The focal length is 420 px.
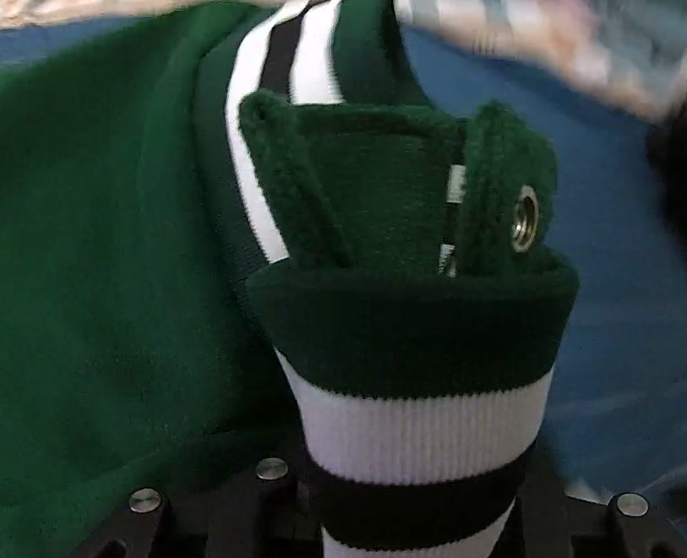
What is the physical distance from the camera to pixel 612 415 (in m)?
0.23

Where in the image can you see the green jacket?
(43, 264)

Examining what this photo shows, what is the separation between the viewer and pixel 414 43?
0.41 m

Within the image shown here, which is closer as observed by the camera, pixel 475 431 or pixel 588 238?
pixel 475 431

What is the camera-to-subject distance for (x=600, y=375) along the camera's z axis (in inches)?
9.70

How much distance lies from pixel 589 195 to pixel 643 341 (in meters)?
0.15

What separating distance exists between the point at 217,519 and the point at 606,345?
0.958ft

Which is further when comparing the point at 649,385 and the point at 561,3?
the point at 561,3

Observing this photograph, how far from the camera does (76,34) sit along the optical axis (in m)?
0.35

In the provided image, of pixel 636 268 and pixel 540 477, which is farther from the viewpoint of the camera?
pixel 636 268

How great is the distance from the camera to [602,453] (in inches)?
8.56

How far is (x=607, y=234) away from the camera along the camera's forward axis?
0.32m

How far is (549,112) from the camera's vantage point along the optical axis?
1.288ft

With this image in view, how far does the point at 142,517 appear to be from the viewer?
6.1cm

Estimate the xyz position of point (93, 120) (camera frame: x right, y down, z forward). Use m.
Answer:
(-0.104, -0.064, 0.141)

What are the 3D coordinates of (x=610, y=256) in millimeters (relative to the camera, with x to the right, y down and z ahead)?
(226, -20, 304)

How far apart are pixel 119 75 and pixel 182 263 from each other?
0.305 feet

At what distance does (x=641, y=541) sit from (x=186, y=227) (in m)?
0.14
